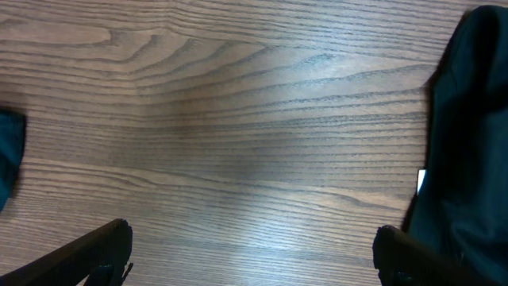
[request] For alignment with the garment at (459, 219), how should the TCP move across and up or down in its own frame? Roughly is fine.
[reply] right 8 inches, then down 4 inches
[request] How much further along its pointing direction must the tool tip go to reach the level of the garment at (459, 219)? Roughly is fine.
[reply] 5 inches
